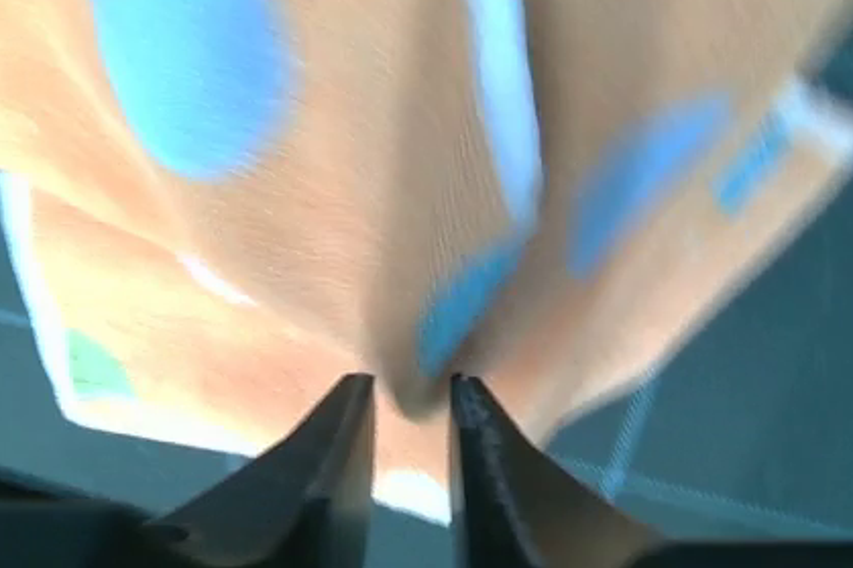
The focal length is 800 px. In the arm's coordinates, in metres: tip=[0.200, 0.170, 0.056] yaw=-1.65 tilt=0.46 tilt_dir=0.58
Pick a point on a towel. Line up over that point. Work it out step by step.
Towel: pixel (412, 96)
Where the gripper would land: (438, 333)
Error right in the image ≈ -0.008 m
Error up in the image ≈ 0.049 m
Image right, in the arm's axes = (cos(yaw), sin(yaw)) = (cos(-1.65), sin(-1.65)) = (-0.079, -0.997)
Image up, in the arm's axes = (-sin(yaw), cos(yaw)) = (0.997, -0.079)
Move = error right * image right + error up * image up = -0.008 * (-0.079, -0.997) + 0.049 * (0.997, -0.079) = (0.049, 0.004) m
Goal = tip + move = (0.200, 0.170) + (0.049, 0.004) = (0.249, 0.174) m
Distance to move = sqrt(0.049^2 + 0.004^2) = 0.049 m
Already lined up (within 0.02 m)? 0.049 >= 0.02, so no
